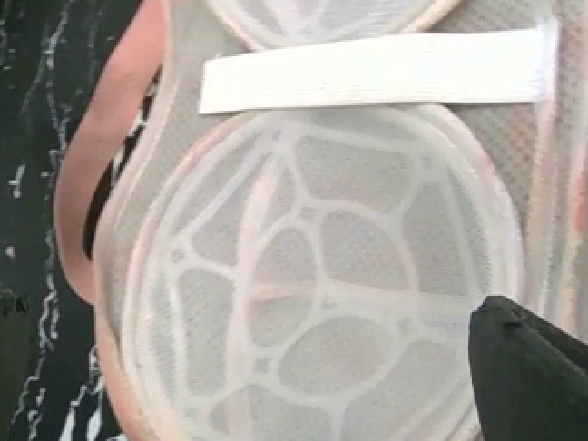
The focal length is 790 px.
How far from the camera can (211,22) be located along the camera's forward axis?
314 millimetres

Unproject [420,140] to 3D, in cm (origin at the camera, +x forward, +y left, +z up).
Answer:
(25.7, -4.1, 2.6)

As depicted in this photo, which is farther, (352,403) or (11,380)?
(352,403)

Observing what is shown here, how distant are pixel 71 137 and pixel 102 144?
3.0 centimetres

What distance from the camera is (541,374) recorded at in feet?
0.36

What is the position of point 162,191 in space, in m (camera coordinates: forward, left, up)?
(0.303, 0.051, 0.011)

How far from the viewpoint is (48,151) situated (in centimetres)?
37.7

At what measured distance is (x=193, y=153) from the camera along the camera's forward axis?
0.991 feet

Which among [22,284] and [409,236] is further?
[22,284]

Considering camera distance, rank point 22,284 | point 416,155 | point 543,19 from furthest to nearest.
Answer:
point 22,284
point 416,155
point 543,19

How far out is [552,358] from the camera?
0.353 feet

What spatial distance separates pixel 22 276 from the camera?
37.8 centimetres

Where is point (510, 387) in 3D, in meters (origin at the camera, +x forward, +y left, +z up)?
(0.123, -0.034, -0.026)

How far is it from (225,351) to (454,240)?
0.10 meters

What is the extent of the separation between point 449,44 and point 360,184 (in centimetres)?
5.7

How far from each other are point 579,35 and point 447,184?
0.06 meters

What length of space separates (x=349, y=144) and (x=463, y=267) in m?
0.06

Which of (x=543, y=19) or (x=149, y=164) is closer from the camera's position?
(x=543, y=19)

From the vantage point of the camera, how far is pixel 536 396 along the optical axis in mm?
111

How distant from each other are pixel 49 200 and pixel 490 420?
0.28 metres

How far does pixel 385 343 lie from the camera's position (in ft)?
0.86

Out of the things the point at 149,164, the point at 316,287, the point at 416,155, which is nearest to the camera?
the point at 416,155

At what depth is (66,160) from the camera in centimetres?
34.5
